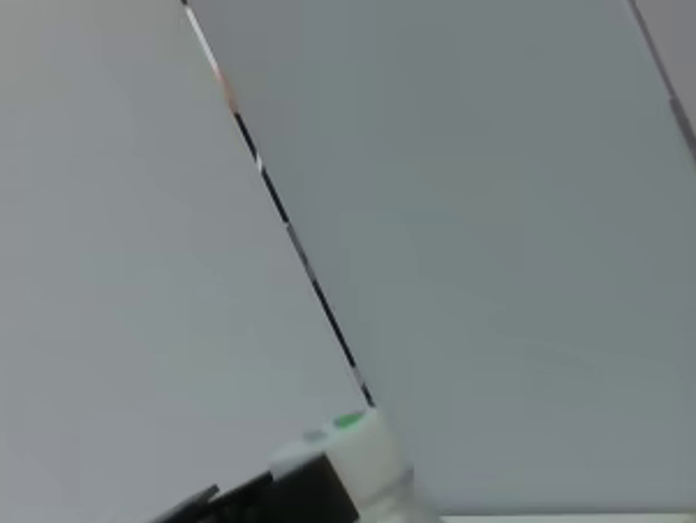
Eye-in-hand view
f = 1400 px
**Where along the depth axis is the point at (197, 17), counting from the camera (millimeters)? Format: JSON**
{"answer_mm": 981}

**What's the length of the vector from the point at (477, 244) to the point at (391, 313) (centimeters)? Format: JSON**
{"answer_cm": 13.1}

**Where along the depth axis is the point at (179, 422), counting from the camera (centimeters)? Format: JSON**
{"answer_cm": 94.5}

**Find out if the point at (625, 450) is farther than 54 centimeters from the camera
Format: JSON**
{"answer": true}

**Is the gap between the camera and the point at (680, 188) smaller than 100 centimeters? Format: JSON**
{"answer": true}

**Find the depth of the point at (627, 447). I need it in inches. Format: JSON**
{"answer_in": 30.3}

